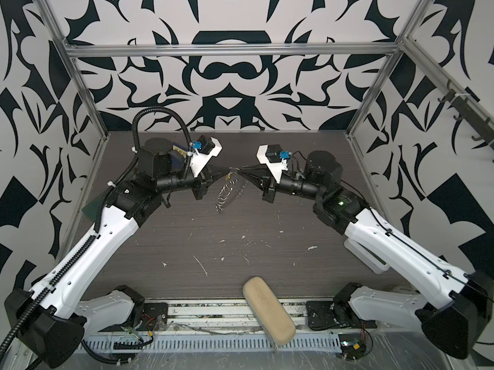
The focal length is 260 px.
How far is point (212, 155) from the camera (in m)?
0.563
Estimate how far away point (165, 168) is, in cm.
53.4
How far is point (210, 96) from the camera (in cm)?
112.7
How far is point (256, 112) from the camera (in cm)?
119.3
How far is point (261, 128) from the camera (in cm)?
126.4
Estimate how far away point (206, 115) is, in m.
1.200
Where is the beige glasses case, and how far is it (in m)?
(280, 327), 0.702 m
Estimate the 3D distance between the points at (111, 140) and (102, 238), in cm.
84.0
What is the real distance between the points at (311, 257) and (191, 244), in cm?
40.5
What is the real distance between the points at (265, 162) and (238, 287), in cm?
46.5
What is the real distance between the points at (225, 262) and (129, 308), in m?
0.328
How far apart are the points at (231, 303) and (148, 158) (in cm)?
55.4
